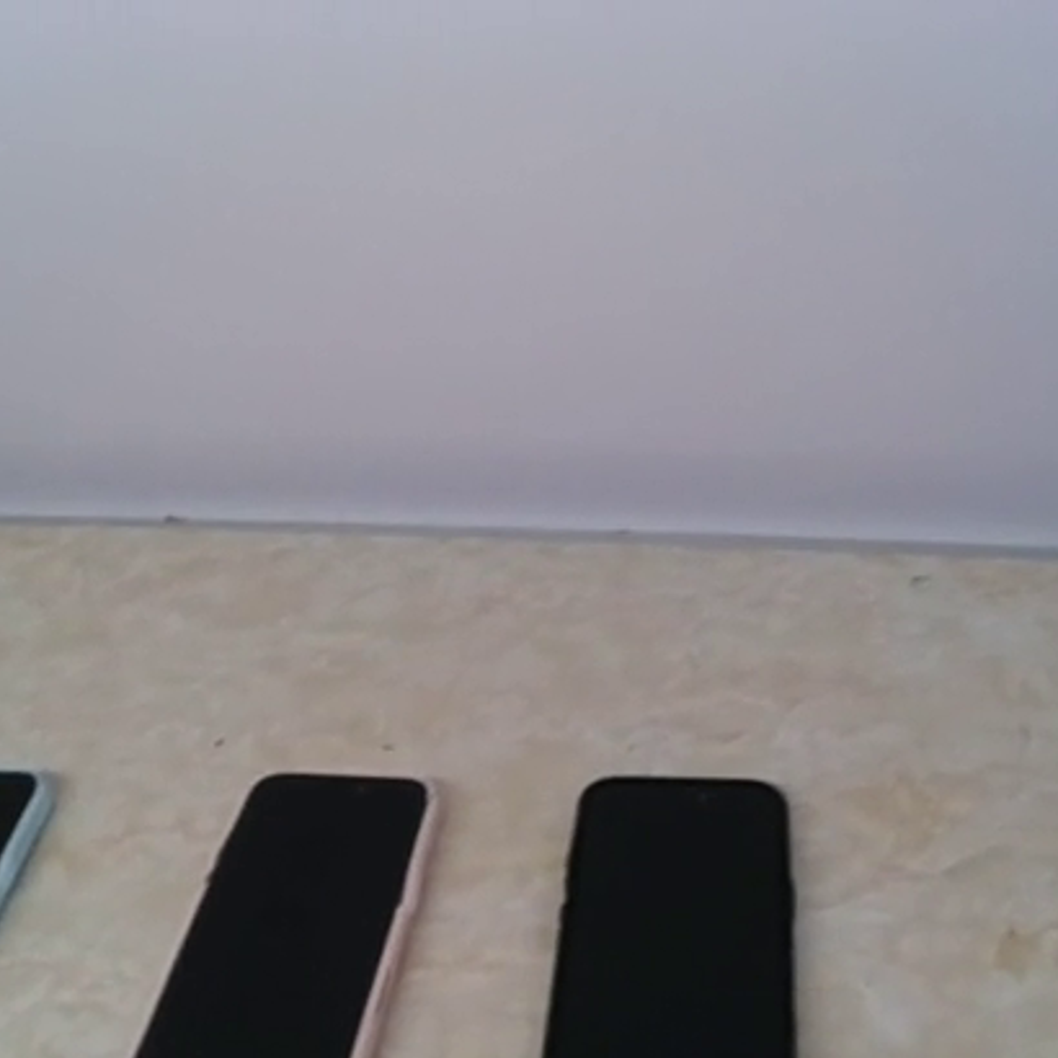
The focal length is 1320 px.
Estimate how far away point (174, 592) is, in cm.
62.0
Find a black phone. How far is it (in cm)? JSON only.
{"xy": [674, 1007], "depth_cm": 39.7}
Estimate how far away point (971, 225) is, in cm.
54.5
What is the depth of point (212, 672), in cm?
56.8
